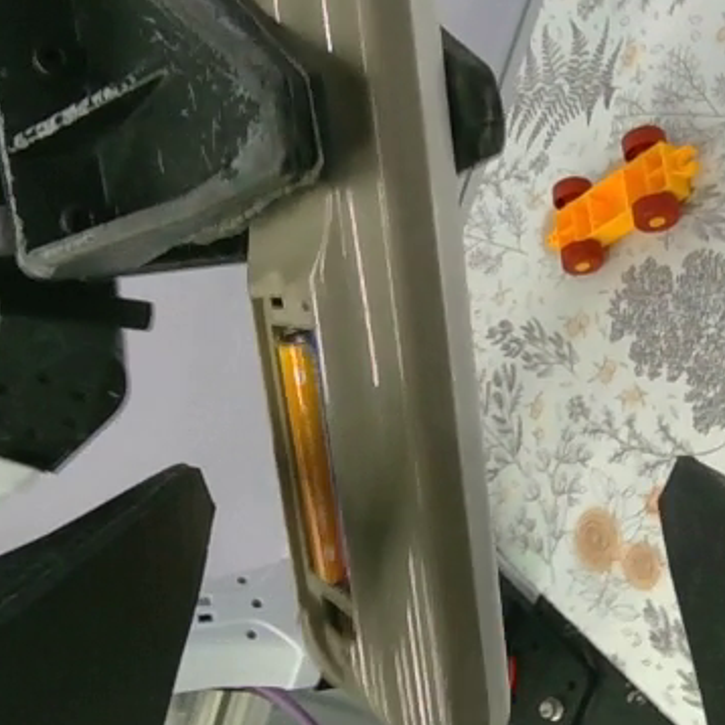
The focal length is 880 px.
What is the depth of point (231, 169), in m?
0.12
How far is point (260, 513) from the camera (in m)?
0.86
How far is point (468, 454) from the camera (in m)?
0.13
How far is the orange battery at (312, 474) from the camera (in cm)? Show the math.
Real size ≈ 4.2 cm
Opposite edges: (293, 334), (328, 583)
Apparent size = √((328 - 293)² + (583 - 334)²) = 251 px
Distance = focal length · real size / apparent size = 880 · 4.2 / 251 = 14.7 cm
